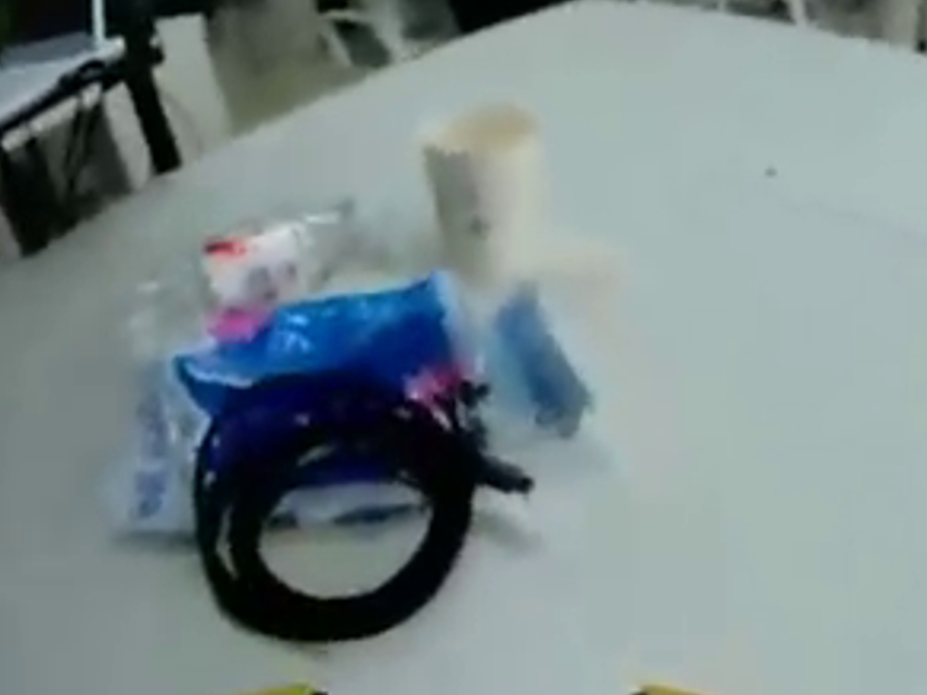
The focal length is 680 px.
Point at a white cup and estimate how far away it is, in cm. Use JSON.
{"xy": [482, 160], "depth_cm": 32.5}
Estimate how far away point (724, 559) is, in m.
0.225
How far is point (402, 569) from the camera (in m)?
0.224
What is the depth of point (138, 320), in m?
0.405
